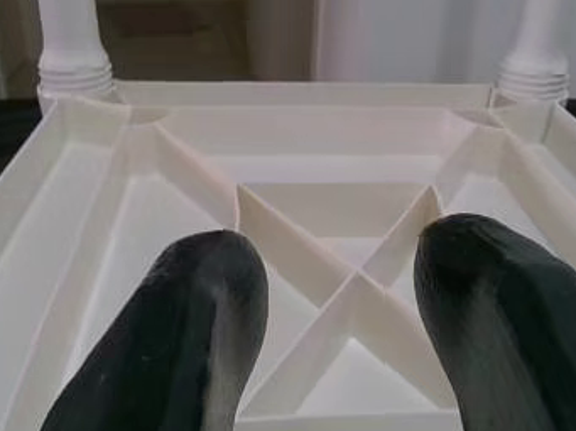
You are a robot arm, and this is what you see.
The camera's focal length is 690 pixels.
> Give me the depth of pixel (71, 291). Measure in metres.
0.259 metres
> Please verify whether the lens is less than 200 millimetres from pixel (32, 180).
No
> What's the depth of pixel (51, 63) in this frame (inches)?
17.0 inches
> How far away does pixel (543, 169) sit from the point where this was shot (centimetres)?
37.6 centimetres
